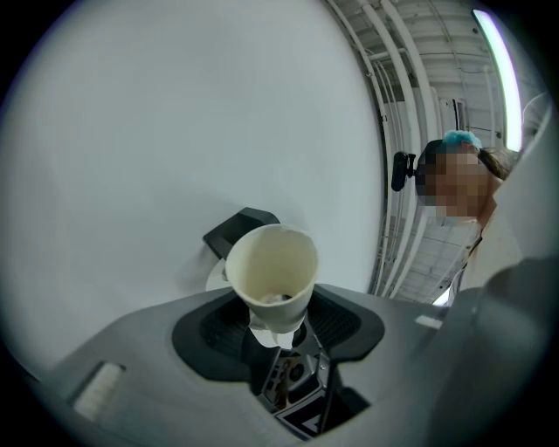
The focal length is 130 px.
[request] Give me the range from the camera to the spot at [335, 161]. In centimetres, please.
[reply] approximately 45.6 cm
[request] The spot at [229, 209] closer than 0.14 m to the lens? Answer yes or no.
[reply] no
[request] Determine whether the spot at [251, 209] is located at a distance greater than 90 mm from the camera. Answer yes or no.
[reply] yes
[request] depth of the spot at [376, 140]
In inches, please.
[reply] approximately 36.8 in
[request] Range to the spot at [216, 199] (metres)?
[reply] approximately 0.209 m
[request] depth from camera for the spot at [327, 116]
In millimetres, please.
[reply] approximately 384 mm
